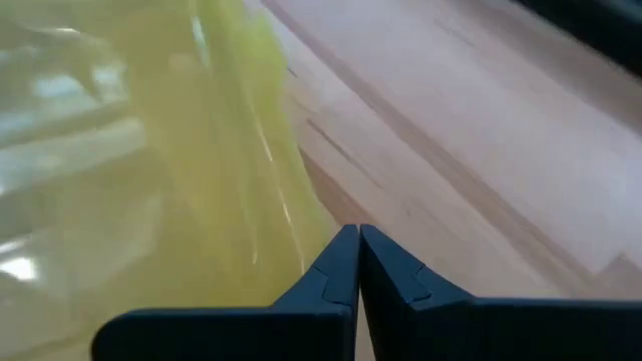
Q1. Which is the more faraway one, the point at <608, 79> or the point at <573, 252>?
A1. the point at <608, 79>

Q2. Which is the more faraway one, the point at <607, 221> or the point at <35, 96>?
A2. the point at <35, 96>

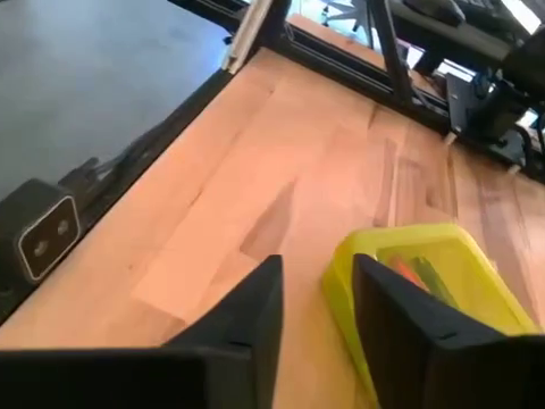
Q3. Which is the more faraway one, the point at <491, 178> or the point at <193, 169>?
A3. the point at <491, 178>

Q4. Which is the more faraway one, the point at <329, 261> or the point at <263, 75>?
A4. the point at <263, 75>

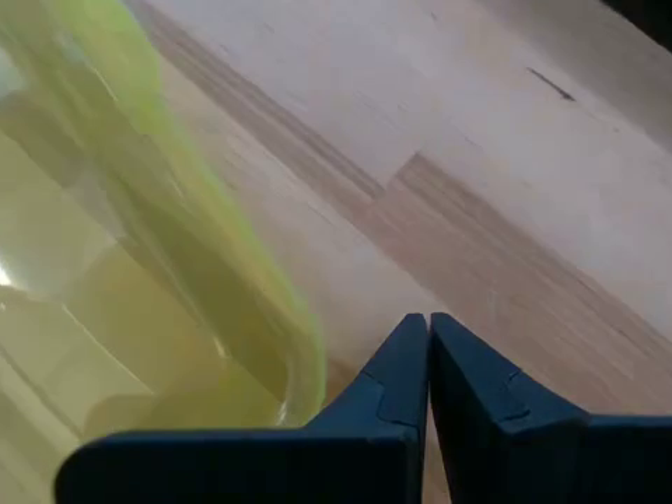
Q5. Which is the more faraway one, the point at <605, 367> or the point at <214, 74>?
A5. the point at <214, 74>

